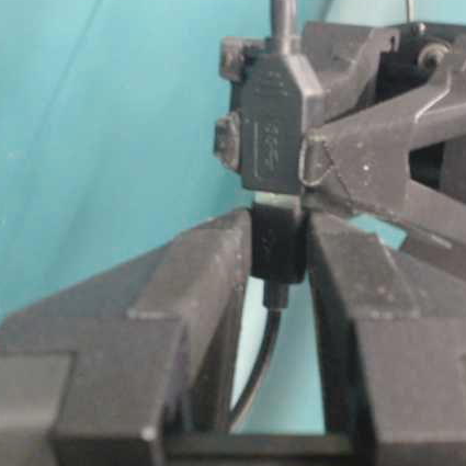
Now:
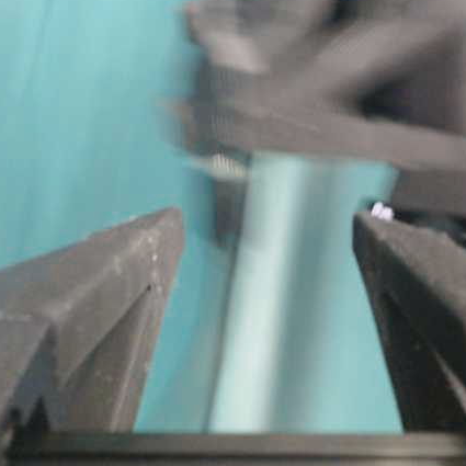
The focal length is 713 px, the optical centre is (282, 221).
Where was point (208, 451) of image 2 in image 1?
on the gripper
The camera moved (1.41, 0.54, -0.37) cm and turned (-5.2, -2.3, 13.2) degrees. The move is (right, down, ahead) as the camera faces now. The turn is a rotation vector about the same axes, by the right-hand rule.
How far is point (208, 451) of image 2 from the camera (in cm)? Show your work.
In image 1: it moves with the camera, so can't triangulate
Depth by eye ≈ 6.8 cm
